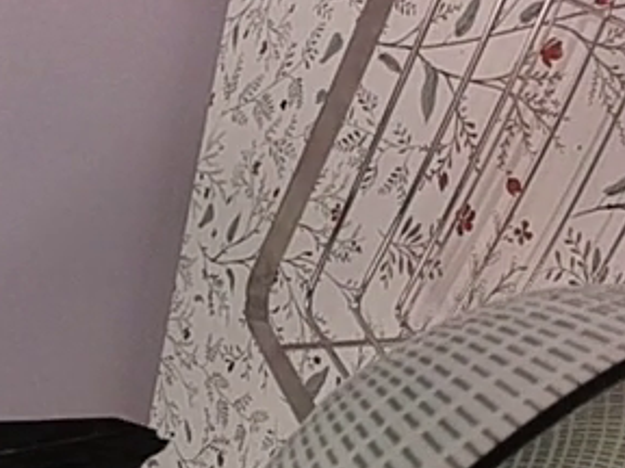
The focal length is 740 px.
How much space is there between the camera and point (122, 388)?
78.2cm

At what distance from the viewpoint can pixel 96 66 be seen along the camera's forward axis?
29.01 inches

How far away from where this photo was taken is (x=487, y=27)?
0.419 m

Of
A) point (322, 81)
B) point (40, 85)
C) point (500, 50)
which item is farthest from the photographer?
point (40, 85)

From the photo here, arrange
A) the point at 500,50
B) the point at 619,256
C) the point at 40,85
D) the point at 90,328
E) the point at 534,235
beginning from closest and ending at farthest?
1. the point at 619,256
2. the point at 534,235
3. the point at 500,50
4. the point at 40,85
5. the point at 90,328

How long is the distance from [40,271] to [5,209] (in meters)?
0.075

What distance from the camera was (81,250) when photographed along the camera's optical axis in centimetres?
74.5

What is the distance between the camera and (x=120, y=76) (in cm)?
75.1

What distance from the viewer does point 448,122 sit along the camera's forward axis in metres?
0.438

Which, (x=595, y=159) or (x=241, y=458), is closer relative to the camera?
(x=595, y=159)

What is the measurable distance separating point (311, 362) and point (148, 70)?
0.402 meters

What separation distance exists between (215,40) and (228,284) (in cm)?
30.5

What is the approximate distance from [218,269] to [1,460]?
533mm

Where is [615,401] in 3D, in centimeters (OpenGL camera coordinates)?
(5.8, -3.0, -13.1)

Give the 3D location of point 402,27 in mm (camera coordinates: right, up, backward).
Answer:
(63, 140, -488)

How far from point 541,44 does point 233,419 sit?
38.8 centimetres

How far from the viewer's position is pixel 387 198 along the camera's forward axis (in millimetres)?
477

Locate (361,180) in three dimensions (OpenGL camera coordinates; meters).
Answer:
(0.033, 0.036, -0.505)

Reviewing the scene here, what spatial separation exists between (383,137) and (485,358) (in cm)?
41.9

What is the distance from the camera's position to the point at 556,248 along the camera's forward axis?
35.5 cm

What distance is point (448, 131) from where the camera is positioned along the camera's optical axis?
17.19 inches

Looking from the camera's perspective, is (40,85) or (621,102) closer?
(621,102)

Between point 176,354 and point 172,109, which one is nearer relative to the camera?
point 176,354
